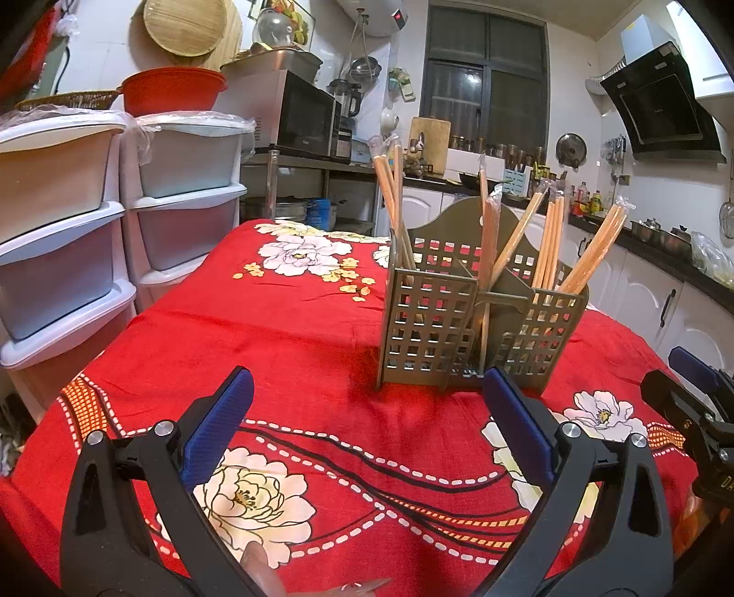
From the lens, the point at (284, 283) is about 0.393 m away.
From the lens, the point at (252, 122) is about 0.569 m away.
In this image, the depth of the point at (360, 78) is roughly 1.641 m.
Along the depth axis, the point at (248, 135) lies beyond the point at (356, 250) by 0.112 m.
